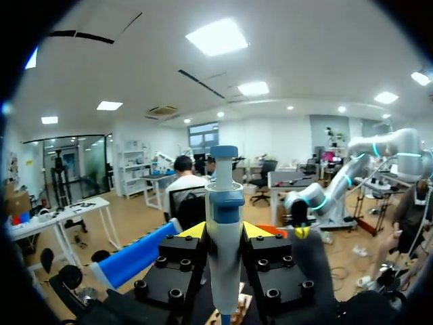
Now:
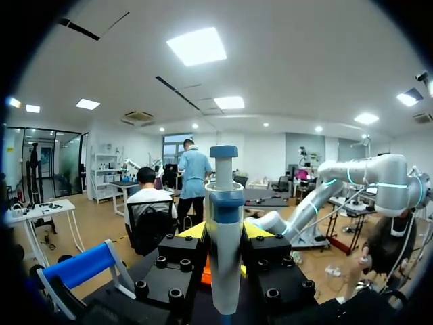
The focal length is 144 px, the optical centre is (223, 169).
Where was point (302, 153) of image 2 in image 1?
[329, 133]
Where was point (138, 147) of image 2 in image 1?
[164, 141]
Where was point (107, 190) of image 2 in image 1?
[137, 185]
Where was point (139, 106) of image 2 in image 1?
[162, 101]
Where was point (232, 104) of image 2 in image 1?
[256, 90]
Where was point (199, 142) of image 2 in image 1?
[225, 130]
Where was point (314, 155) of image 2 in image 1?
[340, 135]
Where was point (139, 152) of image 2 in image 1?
[165, 145]
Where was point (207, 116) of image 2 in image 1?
[232, 104]
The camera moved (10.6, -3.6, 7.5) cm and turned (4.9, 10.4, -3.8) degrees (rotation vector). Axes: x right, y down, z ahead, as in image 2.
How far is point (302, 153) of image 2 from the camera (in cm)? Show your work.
Same point in image 1: (329, 133)
Lens distortion: too large to triangulate
Depth by eye ≈ 201.8 cm
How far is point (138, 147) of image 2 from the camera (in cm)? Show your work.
Same point in image 1: (164, 141)
Lens distortion: too large to triangulate
Depth by eye ≈ 489.2 cm
